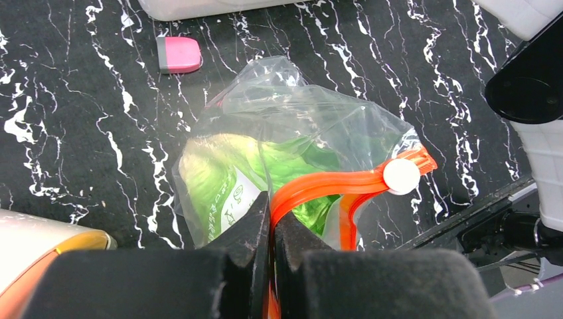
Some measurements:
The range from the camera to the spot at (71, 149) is 351 mm.
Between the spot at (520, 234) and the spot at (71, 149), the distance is 648 mm.
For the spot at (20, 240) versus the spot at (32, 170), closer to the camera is the spot at (20, 240).
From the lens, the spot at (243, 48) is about 412 mm away.
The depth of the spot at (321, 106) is 423 mm.
